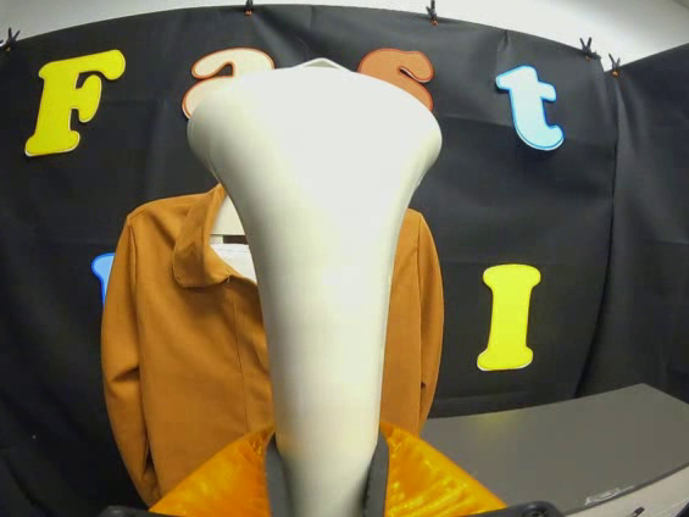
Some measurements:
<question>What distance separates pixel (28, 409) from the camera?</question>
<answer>About 29.7 inches from the camera.</answer>
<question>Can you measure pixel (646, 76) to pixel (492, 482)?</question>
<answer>My estimate is 52.8 inches.</answer>
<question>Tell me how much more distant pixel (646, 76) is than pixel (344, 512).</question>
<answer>29.9 inches.</answer>
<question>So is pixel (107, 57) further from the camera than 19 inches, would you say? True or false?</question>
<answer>true</answer>
